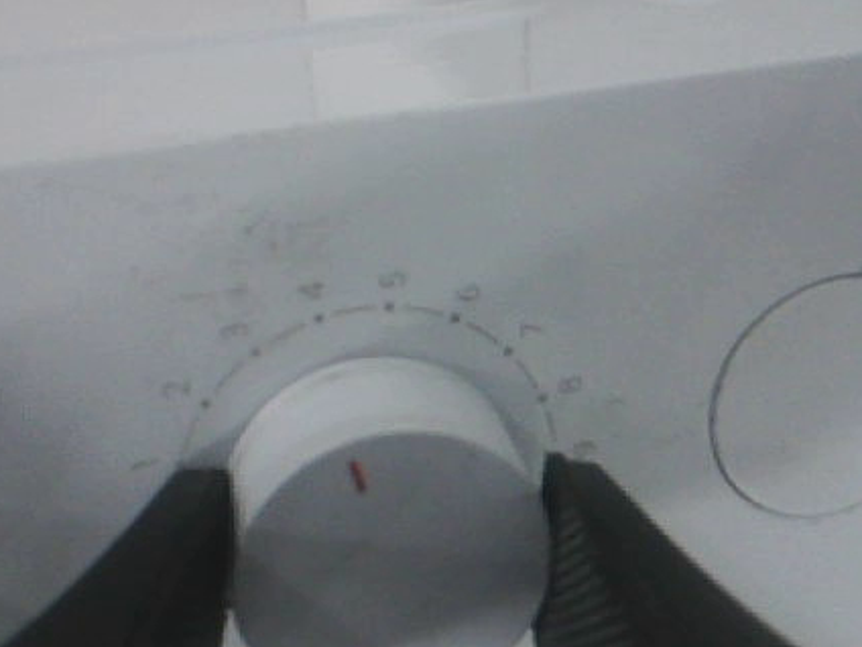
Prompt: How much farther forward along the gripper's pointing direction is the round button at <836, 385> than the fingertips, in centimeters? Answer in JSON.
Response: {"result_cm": 2.0}

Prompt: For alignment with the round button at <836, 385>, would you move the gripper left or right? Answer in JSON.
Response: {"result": "right"}

